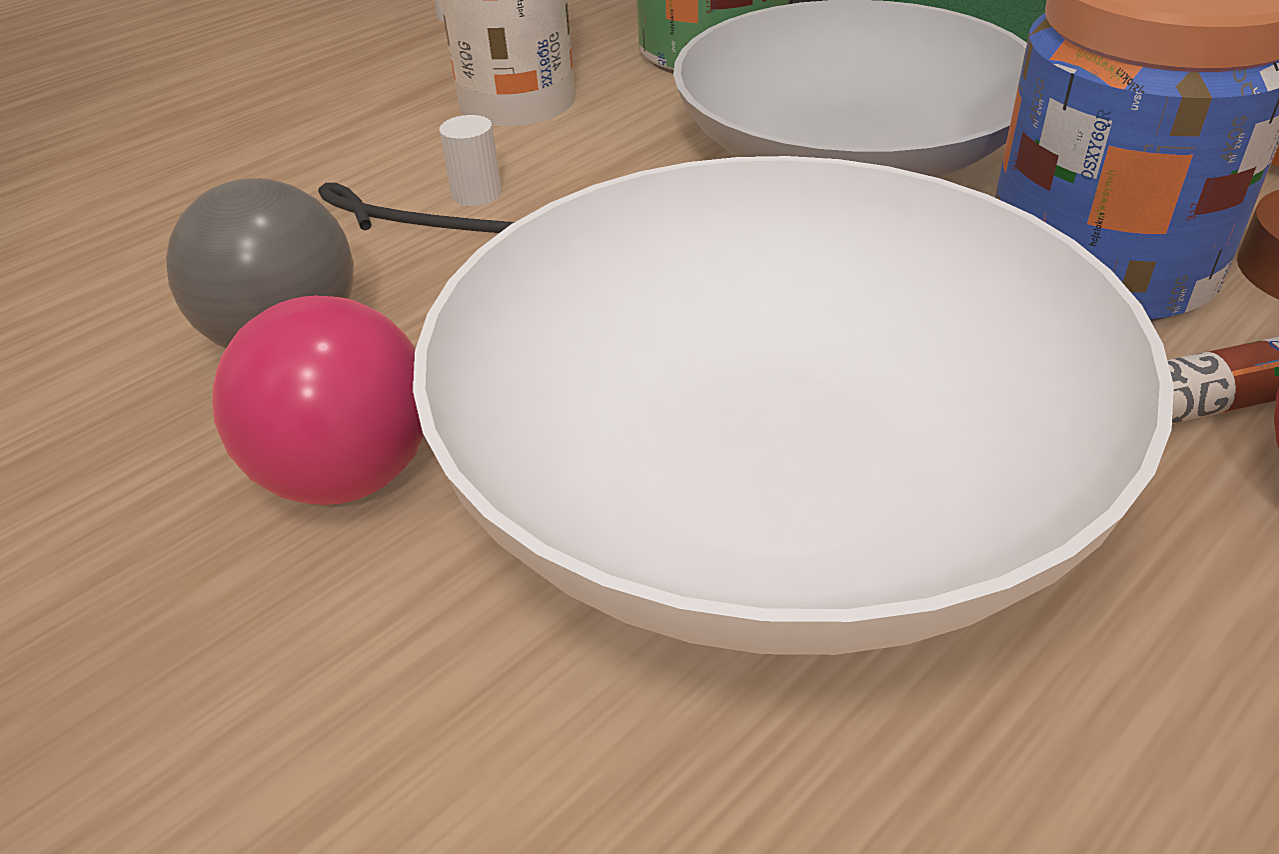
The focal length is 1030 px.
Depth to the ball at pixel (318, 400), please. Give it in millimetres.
253
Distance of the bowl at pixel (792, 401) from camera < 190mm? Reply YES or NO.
NO
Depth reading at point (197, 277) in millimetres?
307
